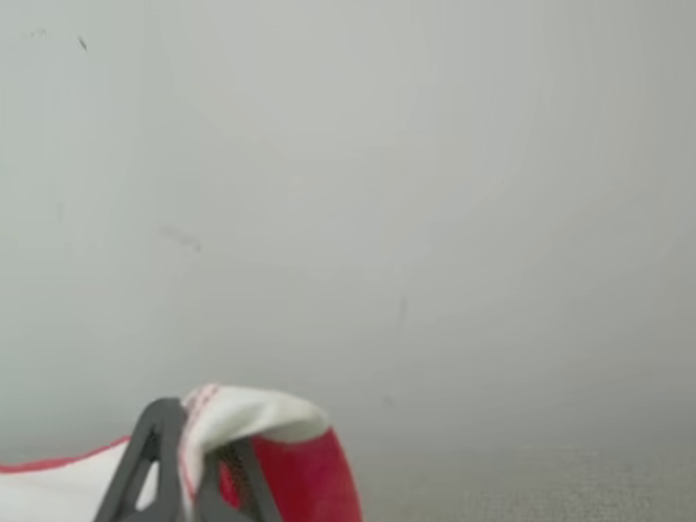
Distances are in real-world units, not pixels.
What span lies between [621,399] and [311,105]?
293mm

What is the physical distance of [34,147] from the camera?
0.535 meters

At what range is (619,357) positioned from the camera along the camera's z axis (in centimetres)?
50.4

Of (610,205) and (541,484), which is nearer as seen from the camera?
(541,484)

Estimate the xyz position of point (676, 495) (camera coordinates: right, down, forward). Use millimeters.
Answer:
(134, 97, 304)

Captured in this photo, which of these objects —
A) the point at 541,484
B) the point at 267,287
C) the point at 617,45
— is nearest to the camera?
the point at 541,484

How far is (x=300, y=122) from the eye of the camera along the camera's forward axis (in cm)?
48.6

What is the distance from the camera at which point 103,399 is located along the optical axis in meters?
0.635

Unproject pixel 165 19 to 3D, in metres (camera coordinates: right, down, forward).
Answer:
(-0.122, -0.161, 0.477)

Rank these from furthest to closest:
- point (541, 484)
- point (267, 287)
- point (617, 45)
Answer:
1. point (267, 287)
2. point (617, 45)
3. point (541, 484)

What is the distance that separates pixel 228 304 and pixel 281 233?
3.15 inches

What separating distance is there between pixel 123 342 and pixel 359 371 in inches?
8.42

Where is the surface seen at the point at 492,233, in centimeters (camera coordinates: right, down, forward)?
(9.0, -1.6, 48.9)

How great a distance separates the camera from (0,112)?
20.74 inches

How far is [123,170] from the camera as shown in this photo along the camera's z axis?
52.8 cm

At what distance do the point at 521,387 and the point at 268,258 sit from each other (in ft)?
0.678

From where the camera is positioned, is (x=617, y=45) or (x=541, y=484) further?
(x=617, y=45)

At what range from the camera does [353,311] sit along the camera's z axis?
0.536 meters

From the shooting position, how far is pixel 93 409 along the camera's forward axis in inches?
25.47

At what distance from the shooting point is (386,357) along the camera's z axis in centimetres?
54.8

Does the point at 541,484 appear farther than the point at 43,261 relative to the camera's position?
No

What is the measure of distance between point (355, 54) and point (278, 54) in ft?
0.161

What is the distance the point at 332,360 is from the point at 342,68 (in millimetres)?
218
